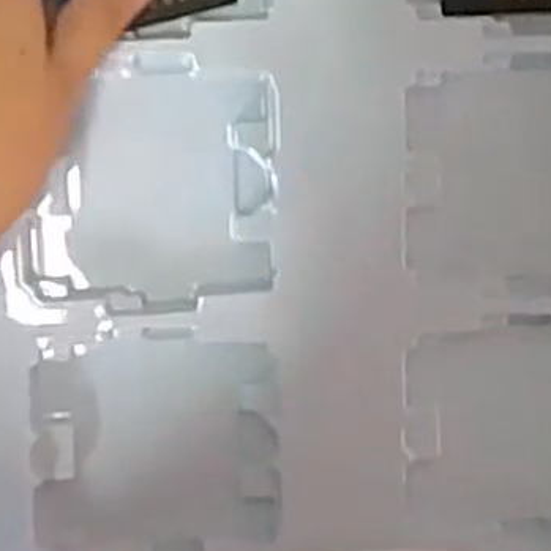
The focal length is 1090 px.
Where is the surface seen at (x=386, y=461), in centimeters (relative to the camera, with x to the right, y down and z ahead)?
(4.3, 7.2, 42.3)

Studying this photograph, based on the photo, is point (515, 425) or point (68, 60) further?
point (515, 425)

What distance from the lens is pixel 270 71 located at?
0.394 m

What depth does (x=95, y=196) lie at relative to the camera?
1.307 feet

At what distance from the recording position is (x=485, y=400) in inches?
16.90

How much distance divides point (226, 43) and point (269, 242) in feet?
0.246

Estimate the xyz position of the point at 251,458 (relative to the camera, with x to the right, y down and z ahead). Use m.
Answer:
(-0.009, 0.070, 0.421)

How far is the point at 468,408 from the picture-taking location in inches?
16.85

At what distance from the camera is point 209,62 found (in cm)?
39.4

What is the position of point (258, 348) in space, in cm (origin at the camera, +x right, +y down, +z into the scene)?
(-0.6, 2.7, 41.3)

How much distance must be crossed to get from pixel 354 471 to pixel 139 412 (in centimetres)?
8.5

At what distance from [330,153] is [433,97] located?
44 mm

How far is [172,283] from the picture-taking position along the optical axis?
408 millimetres

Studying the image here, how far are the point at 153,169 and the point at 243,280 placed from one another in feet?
0.174

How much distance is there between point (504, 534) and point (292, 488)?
0.091 meters

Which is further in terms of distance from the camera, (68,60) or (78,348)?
(78,348)

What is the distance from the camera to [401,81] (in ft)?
1.306

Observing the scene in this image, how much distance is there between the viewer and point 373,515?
426 millimetres

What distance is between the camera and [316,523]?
42.4 cm

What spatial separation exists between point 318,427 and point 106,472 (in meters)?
0.082

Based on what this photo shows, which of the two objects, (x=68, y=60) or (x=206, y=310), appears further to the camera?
(x=206, y=310)
